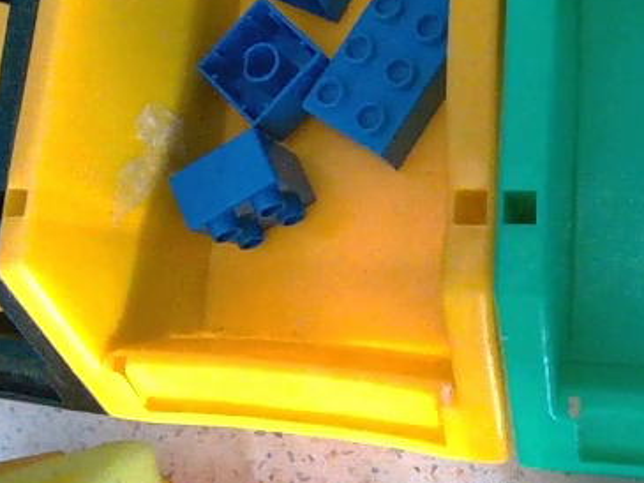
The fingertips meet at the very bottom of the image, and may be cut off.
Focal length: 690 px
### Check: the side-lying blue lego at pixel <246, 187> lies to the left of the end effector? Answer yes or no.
Yes

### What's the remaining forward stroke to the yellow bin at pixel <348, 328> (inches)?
4.4in

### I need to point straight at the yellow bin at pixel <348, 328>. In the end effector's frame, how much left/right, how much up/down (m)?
Left by 0.022m, down by 0.055m

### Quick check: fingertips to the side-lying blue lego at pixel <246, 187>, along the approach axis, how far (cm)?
11.6cm

